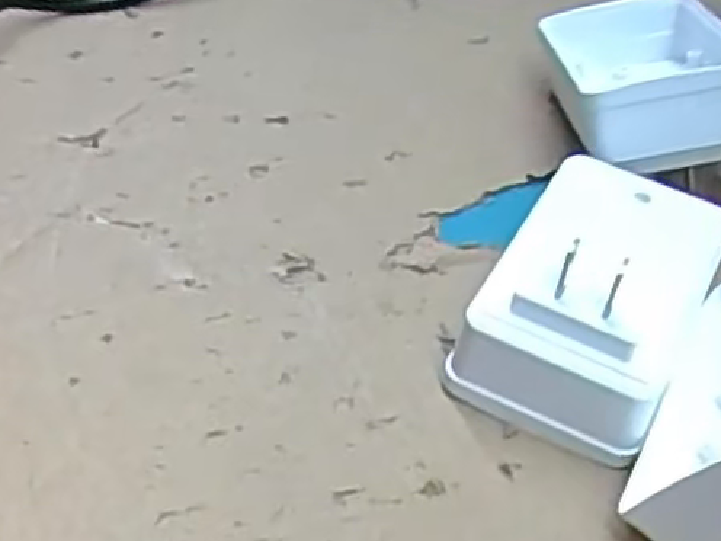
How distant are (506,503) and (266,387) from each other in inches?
2.69

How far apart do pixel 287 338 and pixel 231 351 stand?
0.015m

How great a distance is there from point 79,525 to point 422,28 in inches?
9.83

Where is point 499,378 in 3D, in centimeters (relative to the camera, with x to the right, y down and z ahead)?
(3.5, 2.7, 27.5)

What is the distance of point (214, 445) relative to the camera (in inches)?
10.50

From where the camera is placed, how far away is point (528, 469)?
27.2 cm

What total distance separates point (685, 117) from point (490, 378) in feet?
0.348

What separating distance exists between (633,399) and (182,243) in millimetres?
136

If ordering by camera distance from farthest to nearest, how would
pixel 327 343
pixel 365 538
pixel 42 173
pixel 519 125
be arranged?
pixel 519 125, pixel 42 173, pixel 327 343, pixel 365 538

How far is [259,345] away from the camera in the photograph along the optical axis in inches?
11.55

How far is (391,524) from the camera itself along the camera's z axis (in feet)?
0.842

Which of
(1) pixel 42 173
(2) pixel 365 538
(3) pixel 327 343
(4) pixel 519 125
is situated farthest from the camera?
(4) pixel 519 125

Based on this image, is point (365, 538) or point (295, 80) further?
point (295, 80)

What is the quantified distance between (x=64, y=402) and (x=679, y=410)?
0.513 feet

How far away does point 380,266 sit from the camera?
1.052 feet

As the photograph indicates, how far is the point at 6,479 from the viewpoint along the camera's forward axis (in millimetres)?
254

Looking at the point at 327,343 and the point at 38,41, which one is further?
the point at 38,41

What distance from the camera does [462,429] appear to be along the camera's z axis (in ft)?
0.914

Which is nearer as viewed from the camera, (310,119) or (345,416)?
(345,416)

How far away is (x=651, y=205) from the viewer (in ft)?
1.028

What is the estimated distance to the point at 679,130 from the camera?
324 millimetres

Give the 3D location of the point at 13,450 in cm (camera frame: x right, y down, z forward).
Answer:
(-8.2, 4.3, 26.0)

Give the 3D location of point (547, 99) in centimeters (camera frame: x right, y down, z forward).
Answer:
(6.7, -6.1, 38.9)
